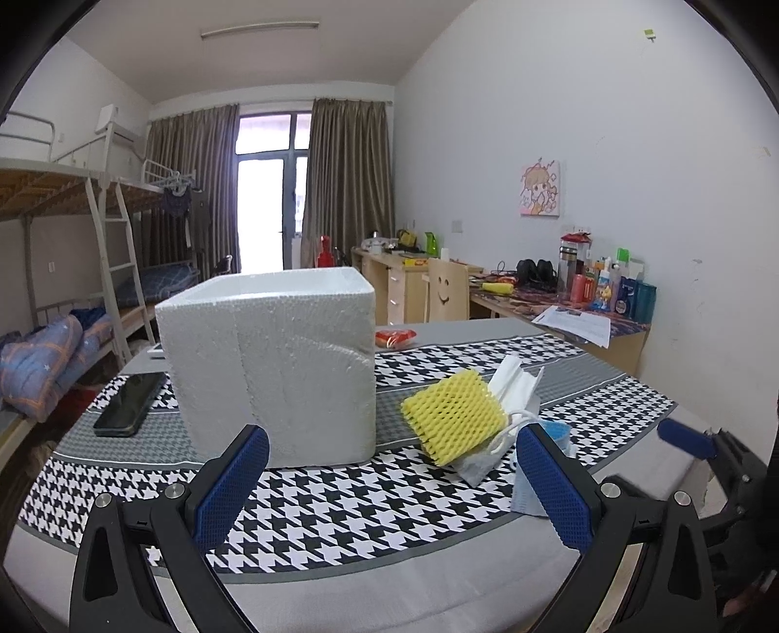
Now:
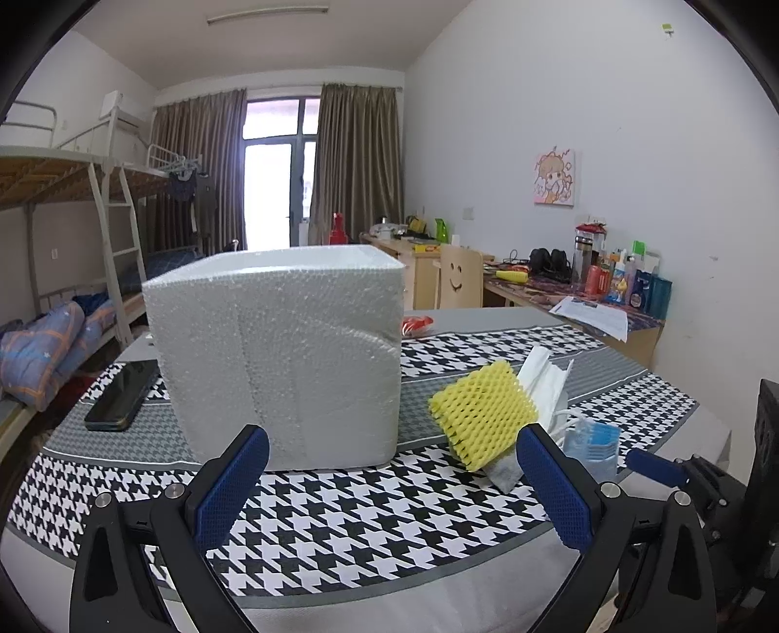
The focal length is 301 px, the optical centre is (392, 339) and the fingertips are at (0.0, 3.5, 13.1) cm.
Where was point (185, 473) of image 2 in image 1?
[190, 471]
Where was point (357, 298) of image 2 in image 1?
[335, 318]
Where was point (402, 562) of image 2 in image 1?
[378, 544]
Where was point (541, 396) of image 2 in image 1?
[512, 401]
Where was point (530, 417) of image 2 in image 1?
[498, 419]
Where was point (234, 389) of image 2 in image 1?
[235, 396]
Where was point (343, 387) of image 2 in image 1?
[325, 393]
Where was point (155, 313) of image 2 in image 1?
[167, 331]
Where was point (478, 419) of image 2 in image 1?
[445, 420]
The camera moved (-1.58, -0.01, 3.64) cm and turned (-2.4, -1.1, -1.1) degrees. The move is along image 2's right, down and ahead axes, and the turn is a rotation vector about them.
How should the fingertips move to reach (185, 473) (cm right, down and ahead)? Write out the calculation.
Same point in image 1: (190, 471)
Lens distortion: significant, but it mostly cancels in the depth
Corrected for the turn = (190, 471) rotated by (2.4, 1.1, 1.1) degrees = (199, 451)
Shift in y = 451 - 473 = -22 px
Pixels from centre = 451 - 339 = 112 px
Depth = (focal length * move down - pixels from centre * move ahead) / shift = (301 * (-0.01) - 112 * 3.64) / (-22) = (-3.01 - 407.68) / (-22) = -410.69 / (-22) = 18.7 cm
Right of the camera: about -17.1 cm
Down from the camera: about 11.1 cm
From the fingertips = (right, down, depth) - fingertips = (-17.1, 11.1, 18.7) - (0.0, 3.5, 13.1) = (-17.1, 7.6, 5.6) cm
If I closed now, would that point be between the fingertips? no
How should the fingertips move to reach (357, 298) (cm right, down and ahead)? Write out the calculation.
Same point in image 1: (335, 318)
Lens distortion: small
Corrected for the turn = (335, 318) rotated by (2.4, 1.1, 1.1) degrees = (341, 304)
Shift in x = 341 - 357 = -16 px
Pixels from centre = 341 - 392 = -51 px
Depth = (focal length * move right - pixels from centre * move ahead) / shift = (301 * (-1.58) - (-51) * 3.64) / (-16) = (-475.58 - (-185.64)) / (-16) = -289.94 / (-16) = 18.1 cm
Right of the camera = (x - centre x) * depth / focal length = (357 - 392) * 18.1 / 301 = -2.1 cm
Down from the camera = (y - centre y) * depth / focal length = (298 - 339) * 18.1 / 301 = -2.5 cm
From the fingertips = (right, down, depth) - fingertips = (-2.1, -2.5, 18.1) - (0.0, 3.5, 13.1) = (-2.1, -6.0, 5.0) cm
If I closed now, would that point be between the fingertips? no
